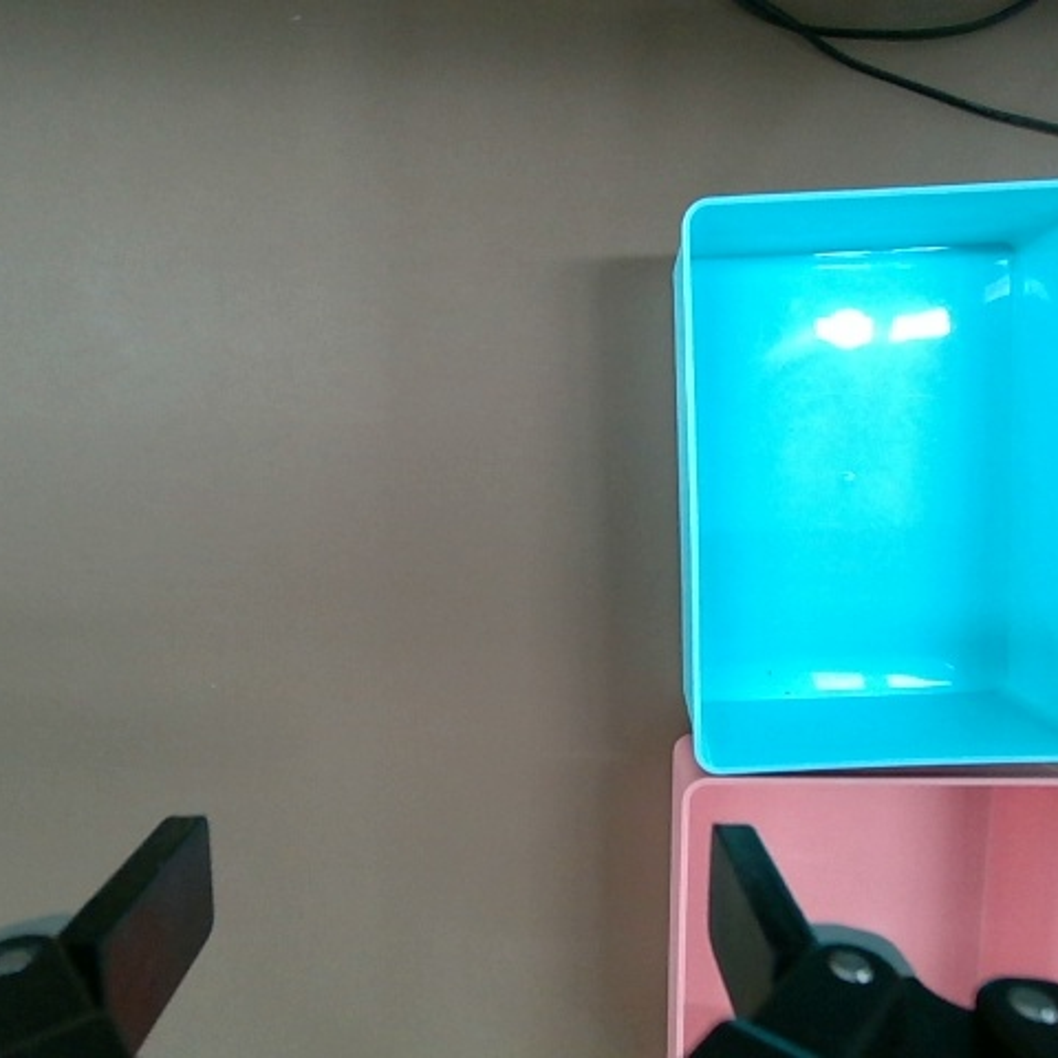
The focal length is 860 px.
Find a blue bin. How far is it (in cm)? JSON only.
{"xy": [904, 530], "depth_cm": 56.9}
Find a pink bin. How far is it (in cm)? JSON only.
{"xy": [913, 926], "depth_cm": 59.5}
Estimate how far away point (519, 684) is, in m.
0.587
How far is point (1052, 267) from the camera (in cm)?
51.4
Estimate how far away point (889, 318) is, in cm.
55.5
